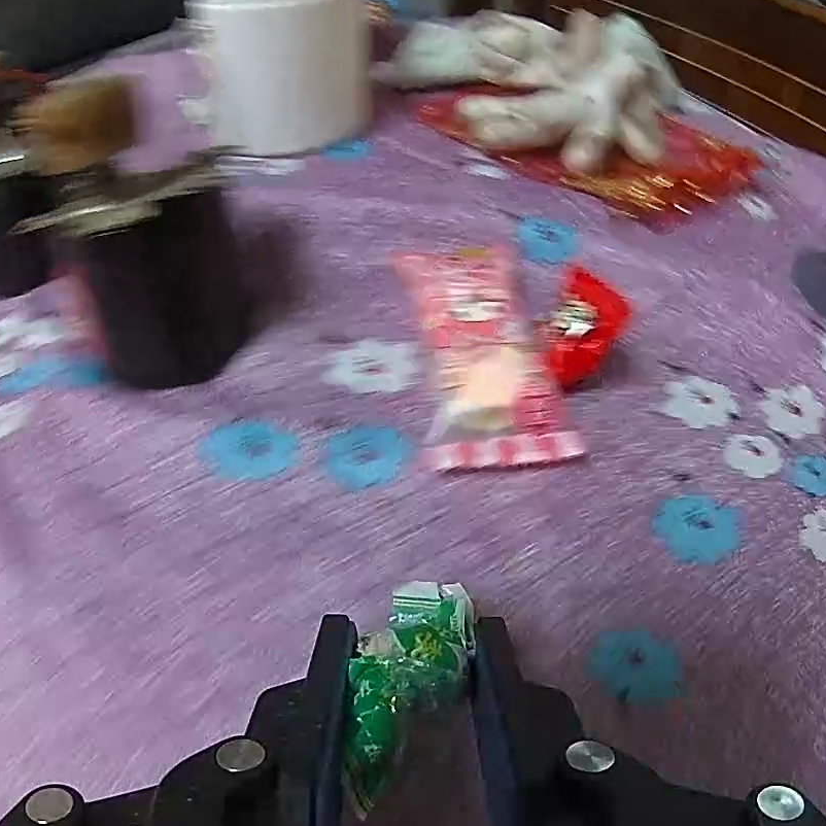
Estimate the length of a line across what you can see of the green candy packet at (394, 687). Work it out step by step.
True size ≈ 1.6 cm
Edge pixels: (353, 657), (427, 711)
Size in pixels = √((427 − 353)² + (711 − 657)²) = 92 px
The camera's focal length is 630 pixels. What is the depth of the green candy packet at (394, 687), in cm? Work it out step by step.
Distance = focal length × true size / size in pixels = 630 × 1.6 / 92 = 11.0 cm
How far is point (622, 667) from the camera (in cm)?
13.7
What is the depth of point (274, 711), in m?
0.093
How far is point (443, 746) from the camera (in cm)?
12.6
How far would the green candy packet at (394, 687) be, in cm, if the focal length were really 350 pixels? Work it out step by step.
Distance = focal length × true size / size in pixels = 350 × 1.6 / 92 = 6.1 cm
